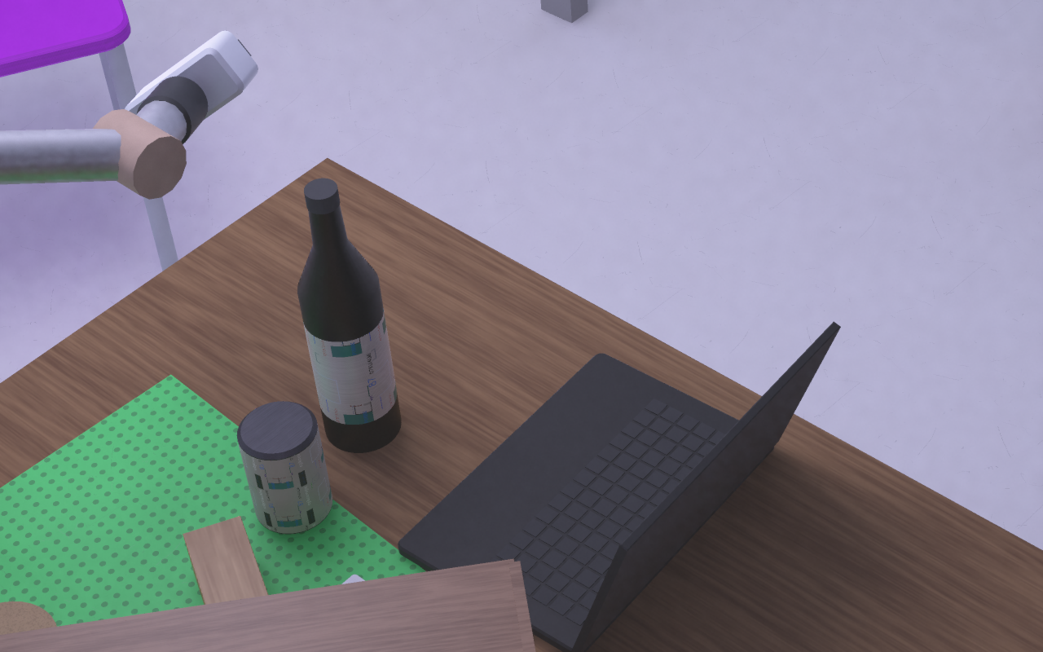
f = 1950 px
- how far the can @ 285,467 from the laptop @ 604,490
Measure in m. Leave out the unit.
= 0.3
- Is the spot at 29,276 located more distant from the camera compared to the laptop @ 604,490?
= Yes
- What's the z-distance of the can @ 285,467 from the camera, in m? Leave out the unit.
= 1.8
- Give the depth of the bottle @ 346,332 relative to the camera. Measure in m. Leave out the unit.
= 1.8
- What distance separates the spot at 675,362 from the camera, in m? Leave out the unit.
= 2.0
